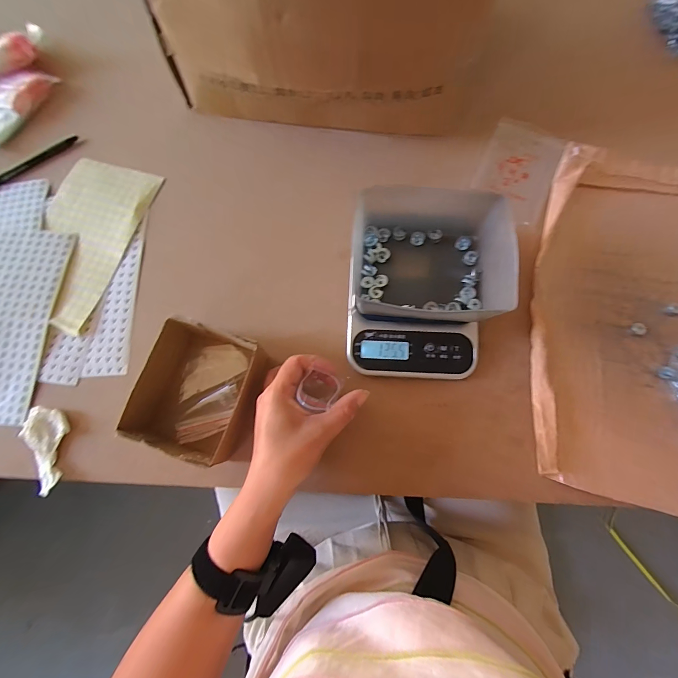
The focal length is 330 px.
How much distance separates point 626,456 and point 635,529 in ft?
3.54

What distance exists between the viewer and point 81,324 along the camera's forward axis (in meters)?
0.40

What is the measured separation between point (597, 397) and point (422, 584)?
276 mm

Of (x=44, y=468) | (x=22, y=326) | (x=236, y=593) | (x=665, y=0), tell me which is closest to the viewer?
(x=236, y=593)

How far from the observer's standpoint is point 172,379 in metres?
0.37

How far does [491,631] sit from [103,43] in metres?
0.86

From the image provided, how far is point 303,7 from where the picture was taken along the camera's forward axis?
31.6 centimetres

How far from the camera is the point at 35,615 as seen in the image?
107.3cm

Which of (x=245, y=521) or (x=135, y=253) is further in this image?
(x=135, y=253)

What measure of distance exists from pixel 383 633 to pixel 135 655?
0.635ft

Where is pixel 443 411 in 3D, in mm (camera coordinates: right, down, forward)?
(120, 83, 380)

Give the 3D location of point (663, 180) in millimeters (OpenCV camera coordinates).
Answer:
(441, -215, 449)

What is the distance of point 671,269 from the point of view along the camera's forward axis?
1.378 ft

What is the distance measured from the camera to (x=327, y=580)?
13.67 inches

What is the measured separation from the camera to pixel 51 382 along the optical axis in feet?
1.26

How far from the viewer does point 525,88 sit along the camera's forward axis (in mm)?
548

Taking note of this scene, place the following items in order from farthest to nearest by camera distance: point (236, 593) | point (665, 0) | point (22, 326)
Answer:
point (665, 0) > point (22, 326) > point (236, 593)

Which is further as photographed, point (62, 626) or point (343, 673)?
point (62, 626)

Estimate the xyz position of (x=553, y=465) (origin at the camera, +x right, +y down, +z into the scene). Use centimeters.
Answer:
(21.9, 12.9, 33.7)

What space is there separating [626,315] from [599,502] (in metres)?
0.22

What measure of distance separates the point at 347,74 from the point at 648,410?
0.51 metres

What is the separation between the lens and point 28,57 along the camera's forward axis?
0.48 metres

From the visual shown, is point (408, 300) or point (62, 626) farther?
point (62, 626)
